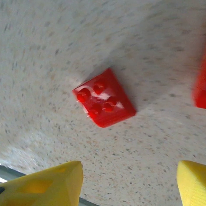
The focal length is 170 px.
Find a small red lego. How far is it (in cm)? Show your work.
Pixel: (103, 104)
Endpoints: (86, 113), (123, 90)
Size in the image = sqrt((123 - 86)^2 + (113 - 90)^2) = 44 px
Real size ≈ 3.6 cm
Distance from the camera = focal length * real size / size in the image = 170 * 3.6 / 44 = 13.9 cm
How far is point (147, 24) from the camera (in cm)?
12.0
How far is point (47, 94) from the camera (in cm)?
16.6
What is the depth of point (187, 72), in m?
0.129
